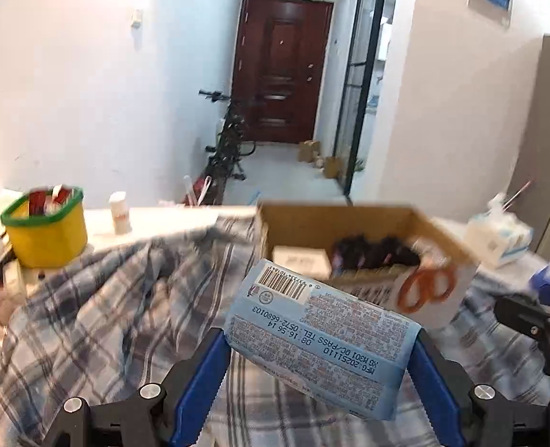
point [102, 323] z-depth: 24.3 cm
range to point [481, 271]: 40.5 cm
point [148, 72] range from camera: 122.5 cm
camera-nearest of point [259, 383] and point [408, 342]: point [408, 342]
measured depth of point [248, 10]: 320.0 cm
point [259, 383] to point [248, 10] straight line: 425.2 cm
straight-line distance point [102, 323] to point [481, 271]: 54.5 cm
distance from point [313, 92] to point [408, 342]: 413.9 cm
